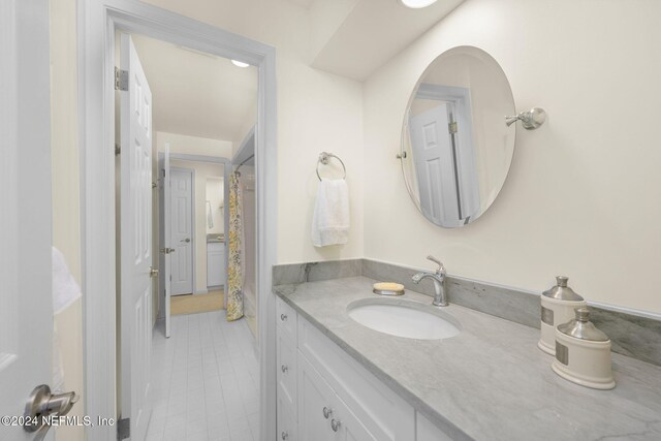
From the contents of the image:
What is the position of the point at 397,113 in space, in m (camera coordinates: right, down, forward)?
(0.35, -0.56, 1.35)

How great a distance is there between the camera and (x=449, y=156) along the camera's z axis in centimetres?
108

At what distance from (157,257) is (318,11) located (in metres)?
3.13

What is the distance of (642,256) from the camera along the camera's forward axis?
614 millimetres

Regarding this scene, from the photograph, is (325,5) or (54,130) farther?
(325,5)

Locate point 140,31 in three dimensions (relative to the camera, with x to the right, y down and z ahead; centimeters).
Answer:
(-84, -84, 115)

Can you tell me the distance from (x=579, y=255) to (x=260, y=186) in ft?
4.16

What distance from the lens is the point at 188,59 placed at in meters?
1.87

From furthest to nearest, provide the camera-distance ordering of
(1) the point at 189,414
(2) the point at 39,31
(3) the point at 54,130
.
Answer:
1. (1) the point at 189,414
2. (3) the point at 54,130
3. (2) the point at 39,31

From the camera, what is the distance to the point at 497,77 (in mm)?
903

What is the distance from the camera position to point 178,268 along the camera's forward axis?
4.13m

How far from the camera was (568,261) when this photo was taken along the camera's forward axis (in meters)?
0.73

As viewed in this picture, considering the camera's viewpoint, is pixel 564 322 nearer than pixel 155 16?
Yes

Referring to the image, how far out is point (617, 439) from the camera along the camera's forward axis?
0.38m

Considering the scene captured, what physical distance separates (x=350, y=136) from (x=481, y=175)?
820 millimetres

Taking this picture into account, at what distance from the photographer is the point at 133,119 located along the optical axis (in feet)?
4.04

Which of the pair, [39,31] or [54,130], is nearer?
[39,31]

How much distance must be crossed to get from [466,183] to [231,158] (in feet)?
11.0

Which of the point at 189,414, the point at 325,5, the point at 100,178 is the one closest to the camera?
the point at 100,178

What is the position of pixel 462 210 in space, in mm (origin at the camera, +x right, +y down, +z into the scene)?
(522, -41, 1022)

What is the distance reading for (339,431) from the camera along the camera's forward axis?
0.75 metres

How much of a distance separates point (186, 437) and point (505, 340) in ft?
5.65

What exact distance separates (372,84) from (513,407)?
157 cm
